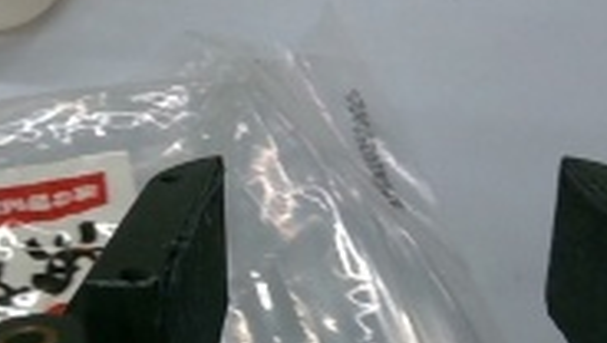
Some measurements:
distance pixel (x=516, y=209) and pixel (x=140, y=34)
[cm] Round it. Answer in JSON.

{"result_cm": 13}

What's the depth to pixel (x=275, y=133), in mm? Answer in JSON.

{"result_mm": 213}

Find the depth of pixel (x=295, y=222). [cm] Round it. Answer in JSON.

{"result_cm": 19}

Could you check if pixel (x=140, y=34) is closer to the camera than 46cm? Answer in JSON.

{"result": true}

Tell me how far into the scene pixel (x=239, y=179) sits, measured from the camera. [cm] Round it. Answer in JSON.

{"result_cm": 20}

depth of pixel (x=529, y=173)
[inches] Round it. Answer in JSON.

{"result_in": 8}

